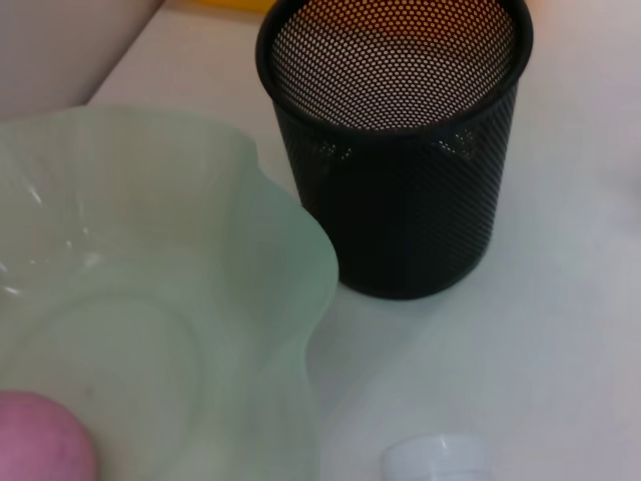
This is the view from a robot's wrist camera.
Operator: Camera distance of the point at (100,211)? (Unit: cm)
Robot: Approximately 28.2 centimeters.
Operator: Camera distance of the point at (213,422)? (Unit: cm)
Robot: Approximately 23.7 centimeters.
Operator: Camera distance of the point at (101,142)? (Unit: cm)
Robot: Approximately 26.9 centimeters.
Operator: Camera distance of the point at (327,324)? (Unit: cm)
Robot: Approximately 25.4 centimeters.
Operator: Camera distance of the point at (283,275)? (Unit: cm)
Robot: Approximately 22.5 centimeters.
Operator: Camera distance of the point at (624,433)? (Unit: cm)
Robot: Approximately 21.3 centimeters.
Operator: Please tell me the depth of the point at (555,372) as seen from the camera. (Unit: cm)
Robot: 22.8 centimeters or so.
